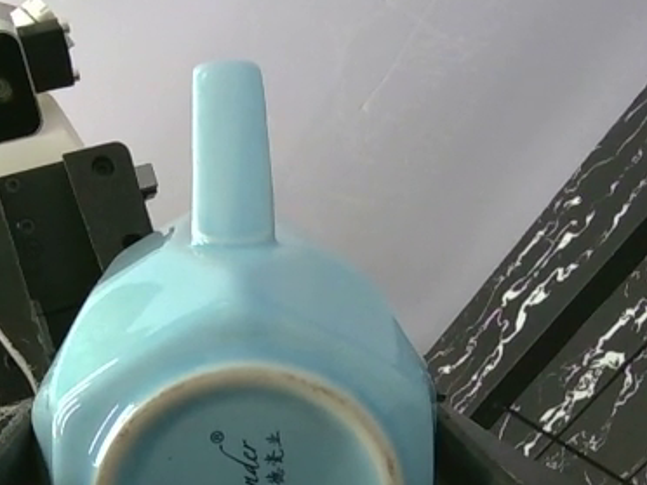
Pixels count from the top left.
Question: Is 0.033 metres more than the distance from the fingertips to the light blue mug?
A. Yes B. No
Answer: B.

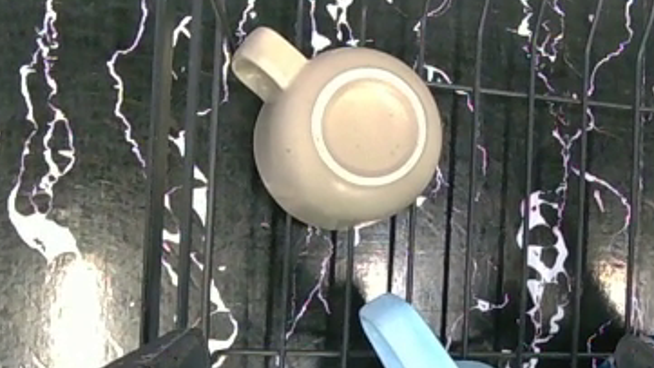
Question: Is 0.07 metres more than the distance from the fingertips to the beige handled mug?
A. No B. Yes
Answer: A.

